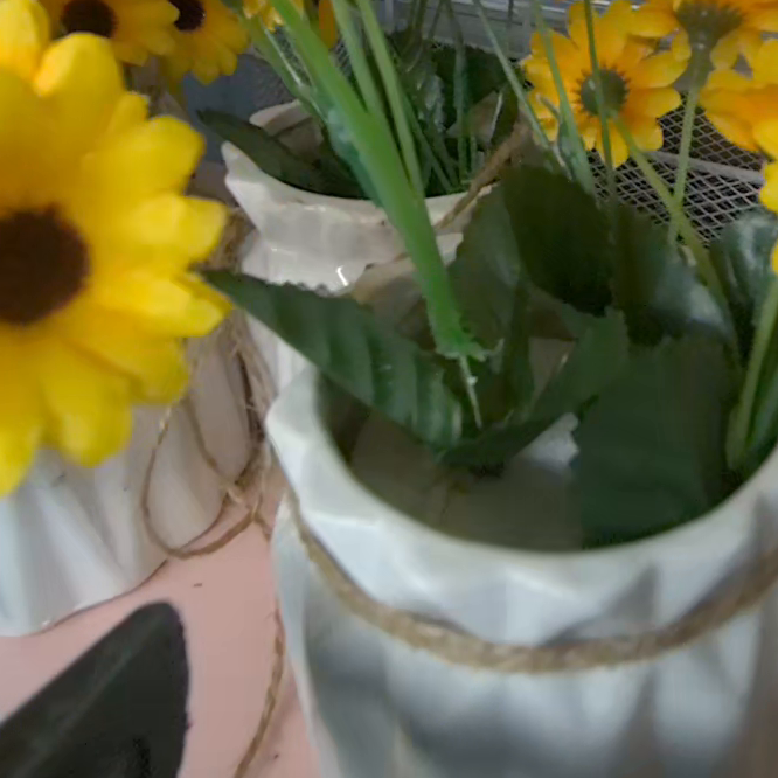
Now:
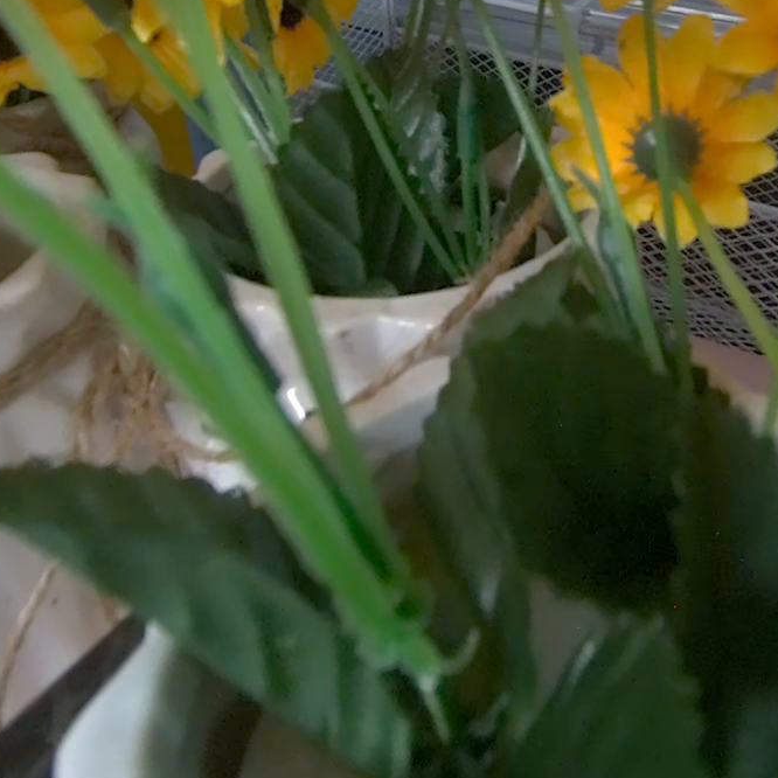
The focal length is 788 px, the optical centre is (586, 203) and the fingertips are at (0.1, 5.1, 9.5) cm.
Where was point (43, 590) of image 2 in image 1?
[164, 429]
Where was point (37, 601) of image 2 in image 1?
[160, 437]
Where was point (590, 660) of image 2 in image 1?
[566, 360]
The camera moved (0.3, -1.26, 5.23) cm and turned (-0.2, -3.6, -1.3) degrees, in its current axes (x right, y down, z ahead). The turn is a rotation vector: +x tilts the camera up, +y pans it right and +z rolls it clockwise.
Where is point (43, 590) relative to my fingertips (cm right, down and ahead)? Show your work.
Match in image 1: (164, 429)
Lens distortion: small
Corrected for the turn = (164, 429) rotated by (0.2, 3.6, 1.3) degrees = (221, 410)
Parallax in y = 410 − 590 = -180 px
Pixels from centre = 410 − 203 = 207 px
Depth = (focal length × move down − pixels from centre × move ahead) ÷ parallax = (788 × (-1.26) − 207 × 5.23) ÷ (-180) = (-992.88 − 1082.61) ÷ (-180) = -2075.49 ÷ (-180) = 11.5 cm
Right of the camera ≈ -7.9 cm
Down from the camera ≈ 5.3 cm
From the fingertips = (right, down, depth) − fingertips = (-7.9, 5.3, 11.5) − (0.1, 5.1, 9.5) = (-8.0, 0.2, 2.0) cm
Would closing now pinch that exact spot? no
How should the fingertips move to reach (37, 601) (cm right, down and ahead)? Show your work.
Match in image 1: (160, 437)
Lens distortion: small
Corrected for the turn = (160, 437) rotated by (0.2, 3.6, 1.3) degrees = (217, 418)
Parallax in y = 418 − 601 = -183 px
Pixels from centre = 418 − 203 = 215 px
Depth = (focal length × move down − pixels from centre × move ahead) ÷ parallax = (788 × (-1.26) − 215 × 5.23) ÷ (-183) = (-992.88 − 1124.45) ÷ (-183) = -2117.33 ÷ (-183) = 11.6 cm
Right of the camera ≈ -8.1 cm
Down from the camera ≈ 5.4 cm
From the fingertips = (right, down, depth) − fingertips = (-8.1, 5.4, 11.6) − (0.1, 5.1, 9.5) = (-8.2, 0.3, 2.1) cm
Would closing now pinch that exact spot? no
